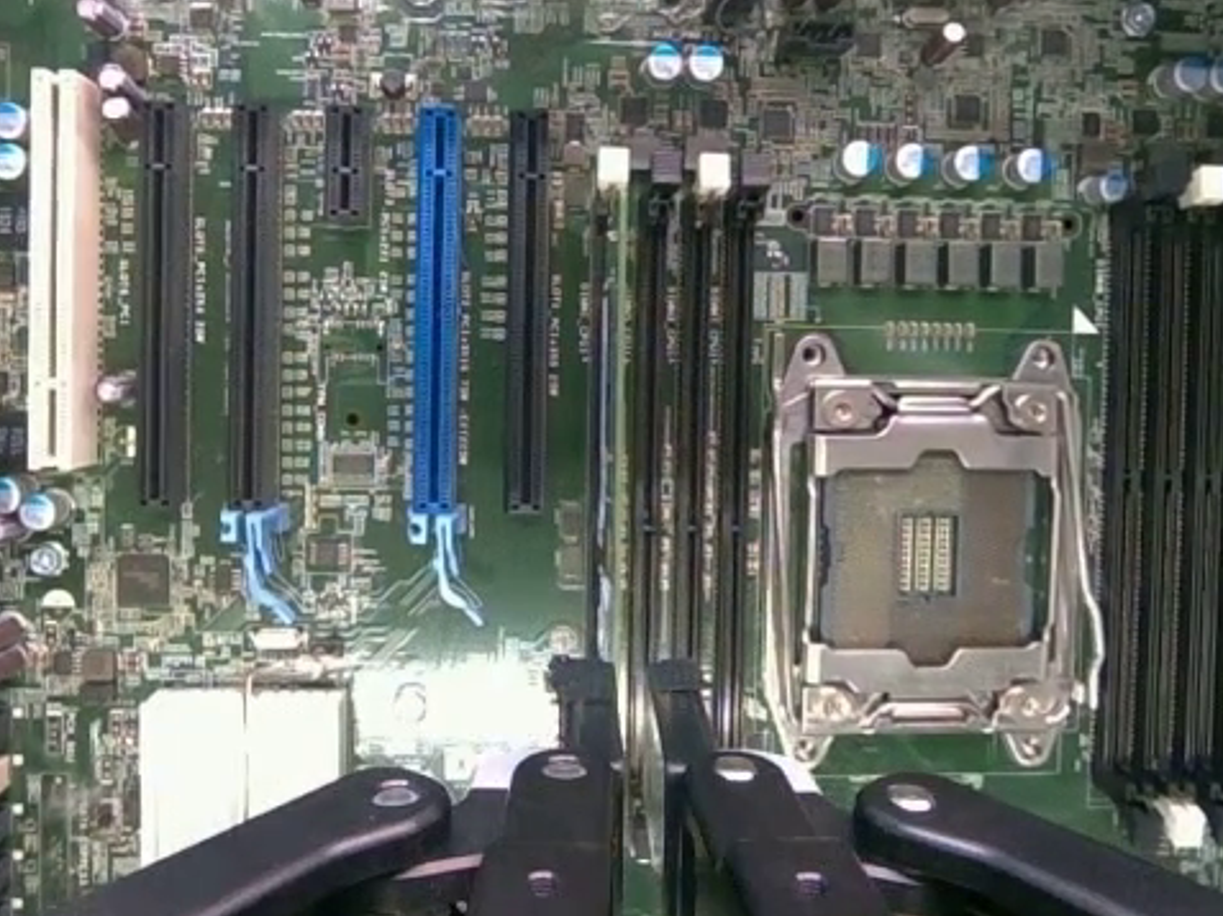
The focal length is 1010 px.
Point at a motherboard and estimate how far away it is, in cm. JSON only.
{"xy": [496, 311], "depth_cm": 23.6}
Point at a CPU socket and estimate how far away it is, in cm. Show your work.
Location: (929, 568)
Edge pixels: (931, 730), (939, 378)
Size in the image = √((939 - 931)² + (730 - 378)²) = 352 px
Actual size ≈ 8.3 cm
Depth = focal length · actual size / size in the image = 1010 · 8.3 / 352 = 23.8 cm
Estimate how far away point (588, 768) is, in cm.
10.8
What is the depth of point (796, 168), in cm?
23.9
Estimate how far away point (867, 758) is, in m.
0.243
